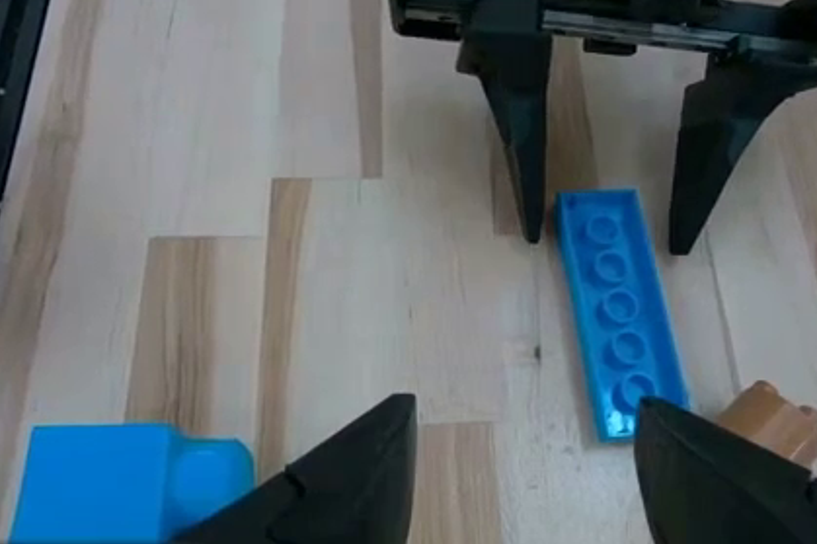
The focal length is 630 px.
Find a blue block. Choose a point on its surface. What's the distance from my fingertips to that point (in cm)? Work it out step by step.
Where the fingertips would meet: at (530, 419), depth ≈ 10.9 cm
Blue block: at (630, 359), depth ≈ 22.6 cm
Ahead = object depth − fingertip depth = 22.6 − 10.9 = 11.7 cm
Right of the fingertips ≈ 4.7 cm
Down from the fingertips ≈ -0.1 cm
Total distance = √(ahead² + right² + down²) = √(11.7² + 4.7² + (-0.1)²) = 12.6 cm
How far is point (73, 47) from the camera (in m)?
0.27
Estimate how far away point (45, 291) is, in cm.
22.6
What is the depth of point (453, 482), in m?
0.22
